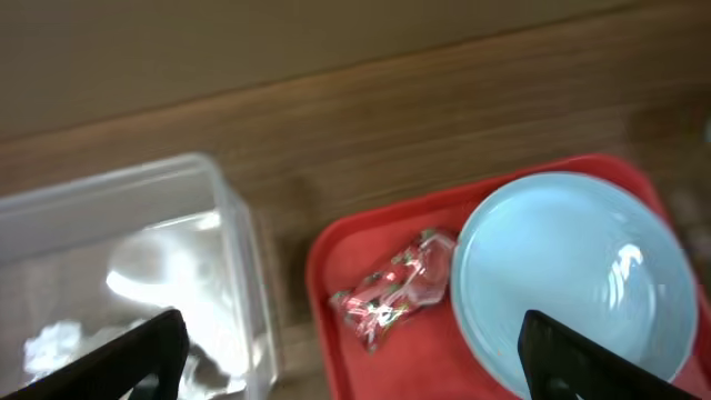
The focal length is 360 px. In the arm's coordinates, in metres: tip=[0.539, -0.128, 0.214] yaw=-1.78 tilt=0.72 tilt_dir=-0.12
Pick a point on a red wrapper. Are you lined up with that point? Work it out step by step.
Red wrapper: pixel (406, 287)
Spot straight below the gripper: (371, 307)
Offset right in the image ≈ 0.027 m
Offset up in the image ≈ 0.016 m
Image right, in the arm's axes = (cos(yaw), sin(yaw)) = (cos(-1.78), sin(-1.78)) = (-0.208, -0.978)
Image up, in the arm's axes = (-sin(yaw), cos(yaw)) = (0.978, -0.208)
Move = offset right · image right + offset up · image up = 0.027 · (-0.208, -0.978) + 0.016 · (0.978, -0.208) = (0.010, -0.030) m
Goal = tip + move = (0.539, -0.128) + (0.010, -0.030) = (0.549, -0.158) m
Distance to move = √(0.010² + (-0.030)²) = 0.032 m
Lined up (within 0.02 m)? 0.032 ≥ 0.02, so no
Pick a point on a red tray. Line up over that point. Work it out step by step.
Red tray: pixel (423, 366)
Spot straight below the gripper: (371, 307)
Offset right in the image ≈ 0.042 m
Offset up in the image ≈ -0.046 m
Image right, in the arm's axes = (cos(yaw), sin(yaw)) = (cos(-1.78), sin(-1.78)) = (-0.208, -0.978)
Image up, in the arm's axes = (-sin(yaw), cos(yaw)) = (0.978, -0.208)
Move = offset right · image right + offset up · image up = 0.042 · (-0.208, -0.978) + (-0.046) · (0.978, -0.208) = (-0.054, -0.032) m
Goal = tip + move = (0.539, -0.128) + (-0.054, -0.032) = (0.485, -0.160) m
Distance to move = √((-0.054)² + (-0.032)²) = 0.063 m
Lined up before moving (within 0.02 m)? 0.063 ≥ 0.02, so no
